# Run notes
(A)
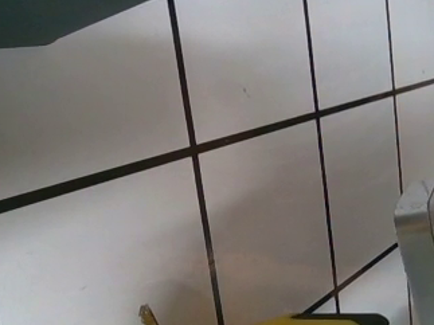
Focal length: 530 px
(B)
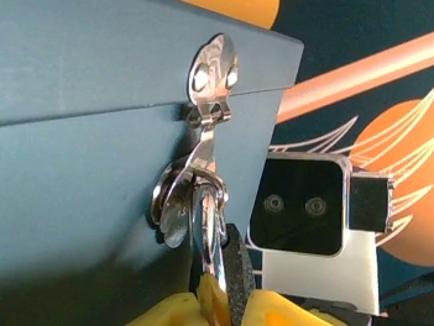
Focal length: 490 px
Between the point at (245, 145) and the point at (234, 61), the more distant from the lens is the point at (245, 145).
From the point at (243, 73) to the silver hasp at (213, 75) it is 1.9 cm.
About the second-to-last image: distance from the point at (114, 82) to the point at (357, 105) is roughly 18.5 cm
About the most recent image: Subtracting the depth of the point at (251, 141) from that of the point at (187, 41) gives -5.8 cm.
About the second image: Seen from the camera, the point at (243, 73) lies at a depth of 12.4 cm.
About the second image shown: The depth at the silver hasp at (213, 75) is 10.7 cm.
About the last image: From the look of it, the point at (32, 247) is 7.2 cm from the camera.
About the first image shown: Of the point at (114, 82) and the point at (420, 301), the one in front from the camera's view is the point at (420, 301).
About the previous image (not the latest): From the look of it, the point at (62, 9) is 11.5 cm from the camera.
